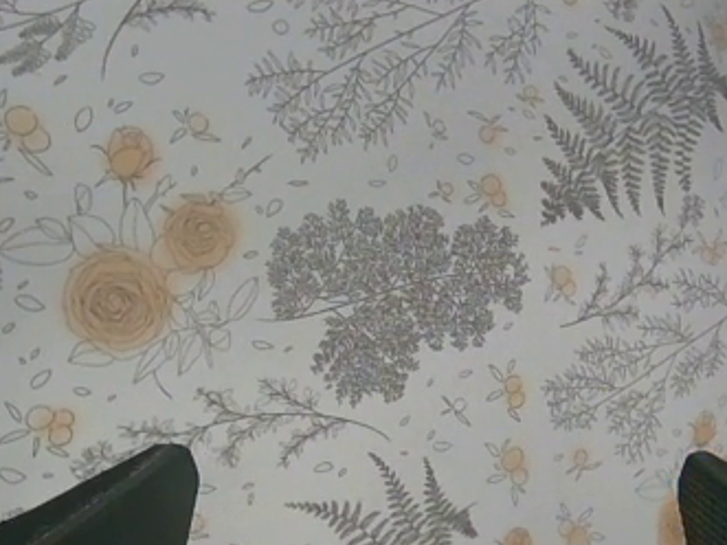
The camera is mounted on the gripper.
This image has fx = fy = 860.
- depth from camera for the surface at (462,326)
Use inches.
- 15.8 inches
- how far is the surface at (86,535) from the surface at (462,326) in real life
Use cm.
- 30.5 centimetres
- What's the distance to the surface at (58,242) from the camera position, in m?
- 0.328 metres
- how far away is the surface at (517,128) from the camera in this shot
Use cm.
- 41.9 centimetres
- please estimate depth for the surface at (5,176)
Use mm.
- 322 millimetres
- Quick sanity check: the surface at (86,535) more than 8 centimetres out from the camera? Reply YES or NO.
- YES
